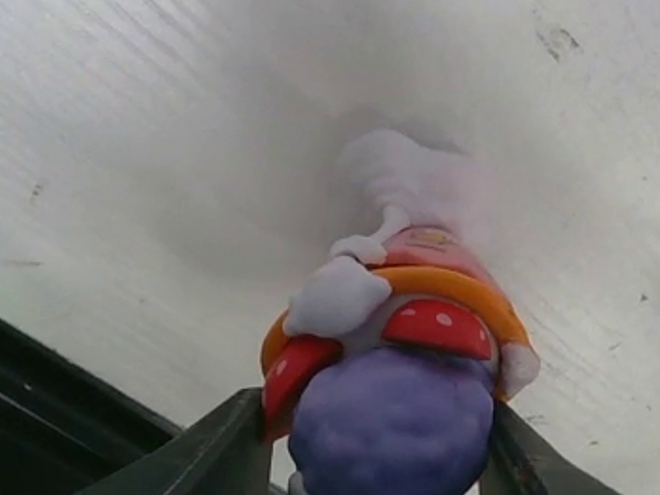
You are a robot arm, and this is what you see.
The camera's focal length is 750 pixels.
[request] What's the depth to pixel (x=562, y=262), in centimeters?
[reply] 18.1 cm.
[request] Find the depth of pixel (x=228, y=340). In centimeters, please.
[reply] 19.2 cm.
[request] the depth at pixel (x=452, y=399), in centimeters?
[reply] 12.0 cm.
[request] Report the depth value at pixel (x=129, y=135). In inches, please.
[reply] 6.6 in.
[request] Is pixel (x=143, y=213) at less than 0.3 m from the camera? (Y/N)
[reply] Y.
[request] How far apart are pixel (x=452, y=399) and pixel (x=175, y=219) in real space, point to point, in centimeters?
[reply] 8.5 cm.
